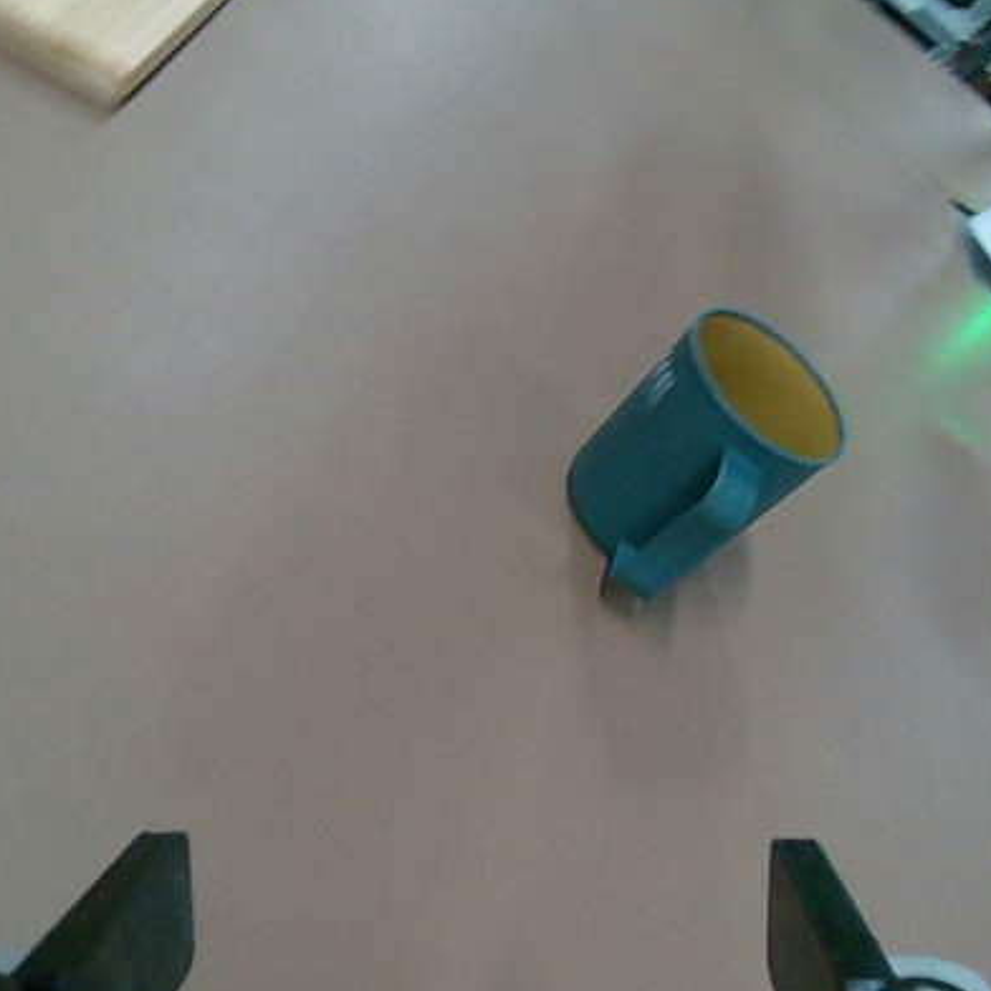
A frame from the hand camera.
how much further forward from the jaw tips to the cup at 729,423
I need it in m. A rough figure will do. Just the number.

0.21

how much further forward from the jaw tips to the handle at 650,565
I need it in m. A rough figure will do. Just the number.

0.23

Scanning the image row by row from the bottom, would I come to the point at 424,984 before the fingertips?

yes

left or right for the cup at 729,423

right

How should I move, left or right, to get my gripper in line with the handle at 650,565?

right

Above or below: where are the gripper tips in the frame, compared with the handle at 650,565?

below

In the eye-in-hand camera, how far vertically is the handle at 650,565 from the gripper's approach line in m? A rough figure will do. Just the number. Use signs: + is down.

-0.01

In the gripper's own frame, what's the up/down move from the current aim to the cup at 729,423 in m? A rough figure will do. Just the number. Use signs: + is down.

-0.07

